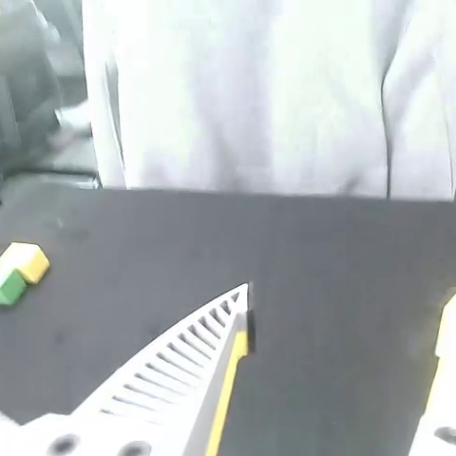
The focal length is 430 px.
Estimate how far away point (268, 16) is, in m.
0.600
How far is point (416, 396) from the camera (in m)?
0.373
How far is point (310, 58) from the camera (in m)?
0.626
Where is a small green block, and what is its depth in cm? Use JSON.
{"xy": [0, 283], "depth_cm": 47.0}
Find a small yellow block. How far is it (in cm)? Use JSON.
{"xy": [25, 261], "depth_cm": 49.5}
